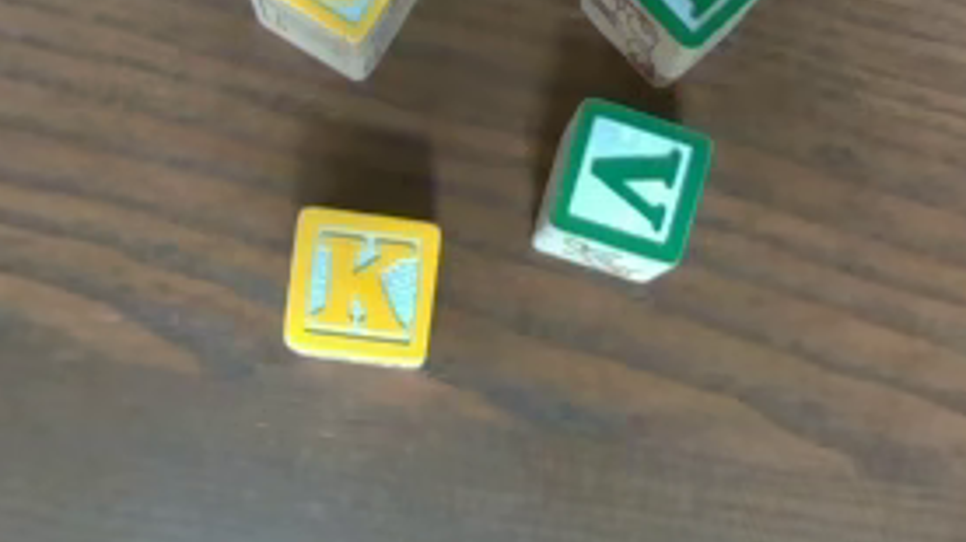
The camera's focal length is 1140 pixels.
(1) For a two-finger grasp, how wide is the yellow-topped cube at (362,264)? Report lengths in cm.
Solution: around 2.9 cm
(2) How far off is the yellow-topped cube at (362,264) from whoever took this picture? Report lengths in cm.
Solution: around 24.0 cm
